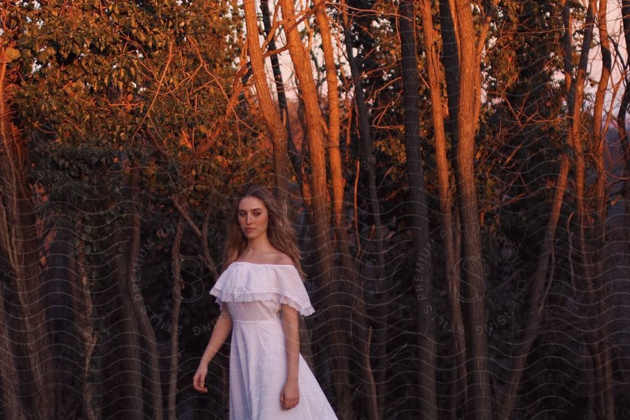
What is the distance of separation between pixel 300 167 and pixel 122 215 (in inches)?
59.2

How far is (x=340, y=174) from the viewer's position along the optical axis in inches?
307

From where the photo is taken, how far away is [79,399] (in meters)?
8.01

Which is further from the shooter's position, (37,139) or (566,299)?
(566,299)

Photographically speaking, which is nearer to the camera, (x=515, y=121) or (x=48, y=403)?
(x=48, y=403)

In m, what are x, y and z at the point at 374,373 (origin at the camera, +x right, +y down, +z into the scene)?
(0.43, 1.17, 8.24)

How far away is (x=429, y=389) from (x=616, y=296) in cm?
176

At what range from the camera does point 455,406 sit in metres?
7.50

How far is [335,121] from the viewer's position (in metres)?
8.16

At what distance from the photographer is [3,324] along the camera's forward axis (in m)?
6.88

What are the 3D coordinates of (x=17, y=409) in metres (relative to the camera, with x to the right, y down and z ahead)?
(-1.80, 1.21, 6.86)

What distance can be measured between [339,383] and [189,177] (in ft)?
5.49

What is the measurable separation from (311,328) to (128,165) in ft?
5.27

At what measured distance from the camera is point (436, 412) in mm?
7370

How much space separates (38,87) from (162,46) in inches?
33.7

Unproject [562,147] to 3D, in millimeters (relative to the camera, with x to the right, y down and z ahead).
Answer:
(1786, -453, 8351)

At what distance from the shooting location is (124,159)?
734 cm

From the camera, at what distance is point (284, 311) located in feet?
15.4

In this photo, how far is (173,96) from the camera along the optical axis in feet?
24.3

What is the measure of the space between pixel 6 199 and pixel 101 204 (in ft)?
1.98
